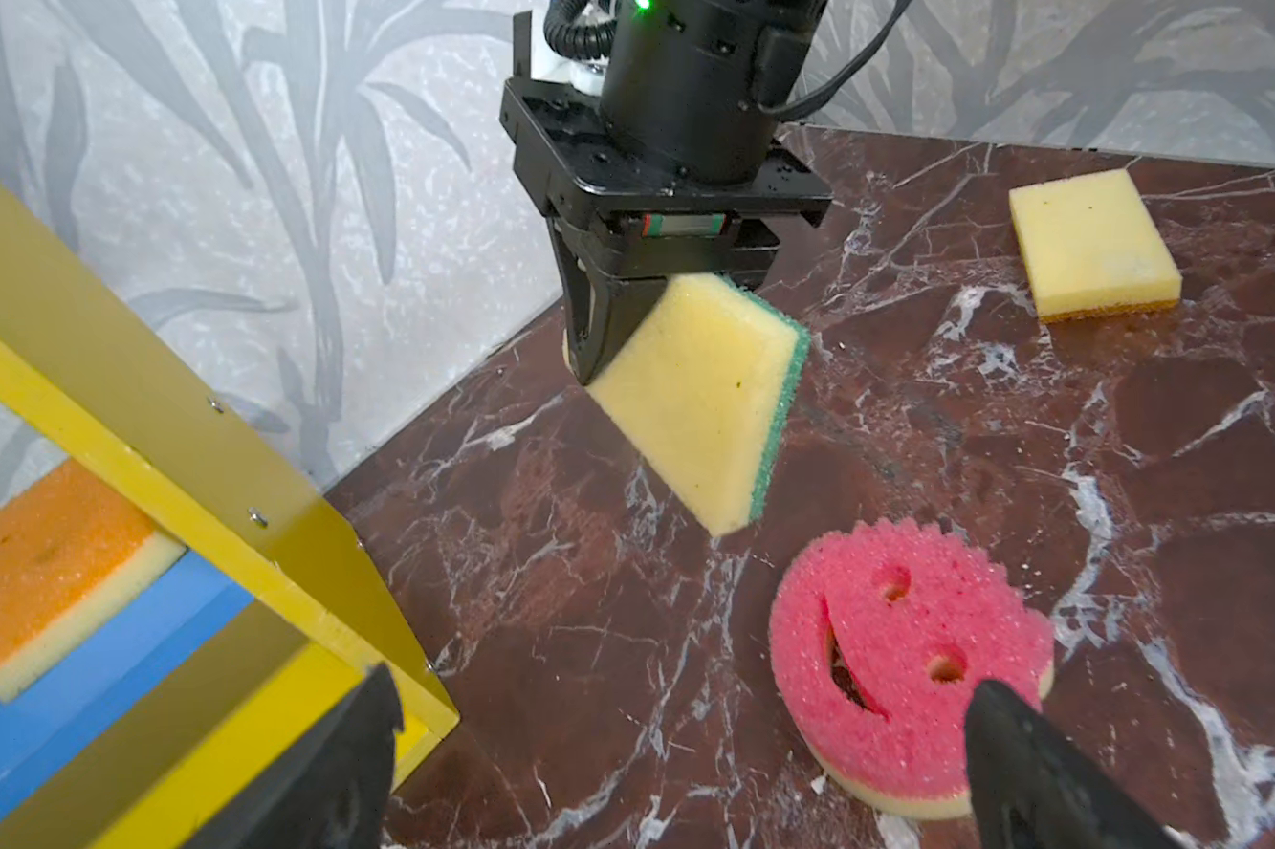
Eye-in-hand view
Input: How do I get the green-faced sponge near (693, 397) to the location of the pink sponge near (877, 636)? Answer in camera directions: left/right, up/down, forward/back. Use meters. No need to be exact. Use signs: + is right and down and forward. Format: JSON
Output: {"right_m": 0.07, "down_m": 0.09, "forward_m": 0.05}
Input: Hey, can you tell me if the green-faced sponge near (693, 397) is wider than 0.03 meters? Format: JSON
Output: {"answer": true}
